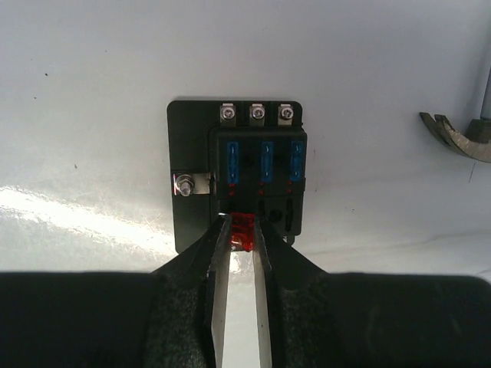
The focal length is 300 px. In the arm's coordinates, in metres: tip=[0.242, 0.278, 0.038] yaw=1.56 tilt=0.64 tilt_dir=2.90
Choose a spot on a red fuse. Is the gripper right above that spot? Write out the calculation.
Red fuse: pixel (242, 221)
Going straight down, the gripper lands at: (236, 222)
Error right in the picture ≈ 0.003 m
Error up in the picture ≈ 0.000 m
Picture right, in the arm's axes = (cos(yaw), sin(yaw)) = (cos(1.56), sin(1.56)) = (0.011, 1.000)
Picture up, in the arm's axes = (-sin(yaw), cos(yaw)) = (-1.000, 0.011)
Move = error right · picture right + error up · picture up = 0.003 · (0.011, 1.000) + 0.000 · (-1.000, 0.011) = (0.000, 0.003) m
Goal = tip + move = (0.242, 0.278) + (0.000, 0.003) = (0.242, 0.281) m
Length of the move = √(0.000² + 0.003²) = 0.003 m
Lined up (within 0.02 m)? 0.003 < 0.02, so yes
